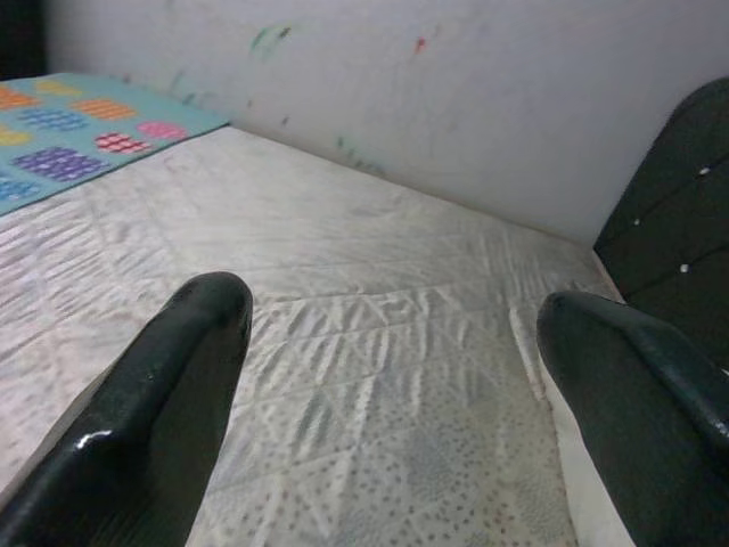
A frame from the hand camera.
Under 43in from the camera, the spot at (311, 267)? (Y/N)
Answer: Y.
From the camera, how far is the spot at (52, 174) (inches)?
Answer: Approx. 34.7in.
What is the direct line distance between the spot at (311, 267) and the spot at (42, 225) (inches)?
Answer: Approx. 17.4in.
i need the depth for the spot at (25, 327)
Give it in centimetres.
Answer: Approx. 56.6cm.
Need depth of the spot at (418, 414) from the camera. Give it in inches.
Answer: Approx. 24.8in.
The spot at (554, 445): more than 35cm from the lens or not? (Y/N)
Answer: Y.
